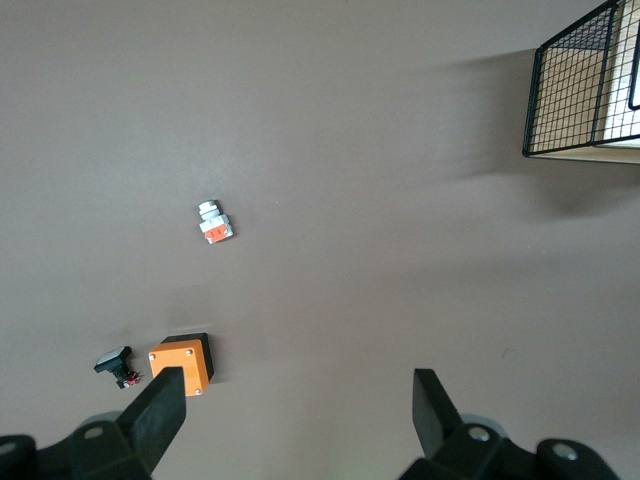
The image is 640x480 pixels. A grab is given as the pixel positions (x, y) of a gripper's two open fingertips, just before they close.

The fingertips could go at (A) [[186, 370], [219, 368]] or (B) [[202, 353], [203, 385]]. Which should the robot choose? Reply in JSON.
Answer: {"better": "A", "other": "finger_hits_object"}

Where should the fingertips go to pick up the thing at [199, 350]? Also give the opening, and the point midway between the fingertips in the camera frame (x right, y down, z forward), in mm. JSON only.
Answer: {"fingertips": [[186, 372], [216, 344]], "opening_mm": 69, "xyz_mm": [-192, 181, 609]}

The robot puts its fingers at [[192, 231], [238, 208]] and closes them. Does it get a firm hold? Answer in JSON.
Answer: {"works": true}

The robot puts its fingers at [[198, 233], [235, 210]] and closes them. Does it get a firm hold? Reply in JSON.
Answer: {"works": true}

